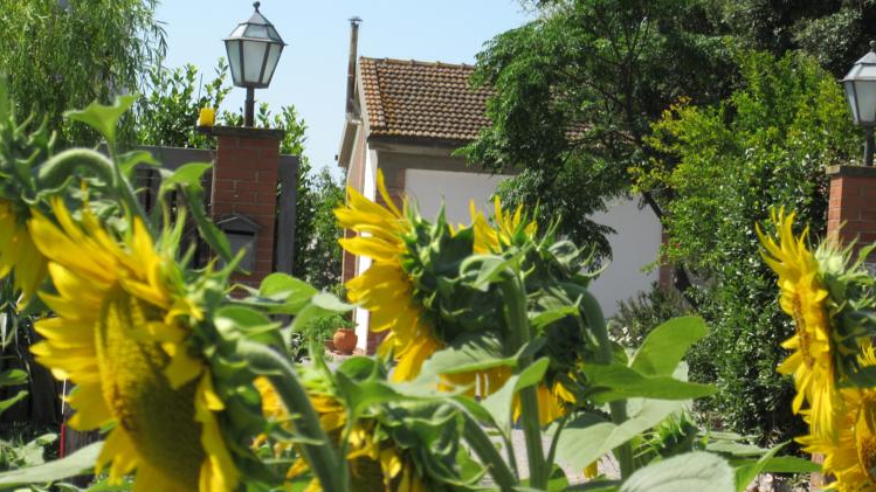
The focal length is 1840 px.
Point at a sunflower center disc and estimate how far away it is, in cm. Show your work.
Position in the image: (146, 392)
Edges: (109, 293), (188, 487)
Apparent size = √((188 − 109)² + (487 − 293)²) = 209 px
True size ≈ 18.4 cm
Distance = focal length × true size ÷ apparent size = 1840 × 18.4 ÷ 209 = 162.0 cm
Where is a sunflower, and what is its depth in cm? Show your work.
Position in the image: (806, 324)
Edges: (783, 212), (827, 436)
Apparent size = √((827 − 783)² + (436 − 212)²) = 228 px
True size ≈ 24.9 cm
Distance = focal length × true size ÷ apparent size = 1840 × 24.9 ÷ 228 = 200.9 cm
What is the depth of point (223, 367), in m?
1.597
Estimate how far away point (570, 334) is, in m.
1.874
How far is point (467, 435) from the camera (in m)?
1.733
